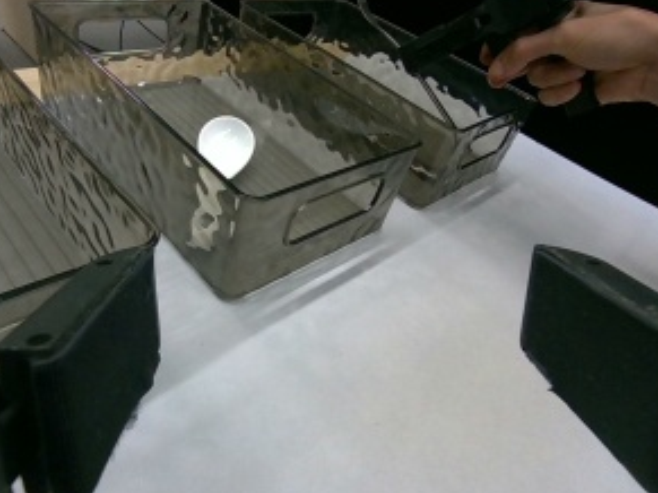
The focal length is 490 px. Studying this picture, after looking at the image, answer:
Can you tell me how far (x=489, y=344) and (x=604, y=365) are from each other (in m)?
0.246

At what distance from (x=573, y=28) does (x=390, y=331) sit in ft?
0.792

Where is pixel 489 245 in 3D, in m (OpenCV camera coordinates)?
(0.127, -0.001, 0.399)

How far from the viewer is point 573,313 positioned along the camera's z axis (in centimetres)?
8.5

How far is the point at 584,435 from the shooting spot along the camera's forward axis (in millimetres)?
282

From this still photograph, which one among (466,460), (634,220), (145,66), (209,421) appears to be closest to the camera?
(209,421)

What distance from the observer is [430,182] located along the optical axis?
0.393 metres

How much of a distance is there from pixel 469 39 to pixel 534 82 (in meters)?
0.060

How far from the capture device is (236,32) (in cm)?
41.8

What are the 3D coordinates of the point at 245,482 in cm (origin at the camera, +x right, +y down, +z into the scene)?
(-3.6, 10.1, 21.0)

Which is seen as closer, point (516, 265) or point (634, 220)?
point (516, 265)

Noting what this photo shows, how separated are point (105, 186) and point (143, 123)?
0.228 ft

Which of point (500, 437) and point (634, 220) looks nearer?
point (500, 437)

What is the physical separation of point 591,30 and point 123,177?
0.329m

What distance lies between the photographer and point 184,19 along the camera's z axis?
431mm

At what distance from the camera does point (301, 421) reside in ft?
0.785

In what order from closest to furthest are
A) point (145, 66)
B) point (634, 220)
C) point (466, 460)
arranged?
point (466, 460) → point (145, 66) → point (634, 220)

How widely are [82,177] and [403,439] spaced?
0.671 feet

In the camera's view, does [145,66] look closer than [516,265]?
No

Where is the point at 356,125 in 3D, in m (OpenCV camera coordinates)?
(0.020, -0.090, 0.363)

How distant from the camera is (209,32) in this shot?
0.442m

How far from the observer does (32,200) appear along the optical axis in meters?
0.293

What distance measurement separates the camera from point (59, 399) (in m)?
0.062
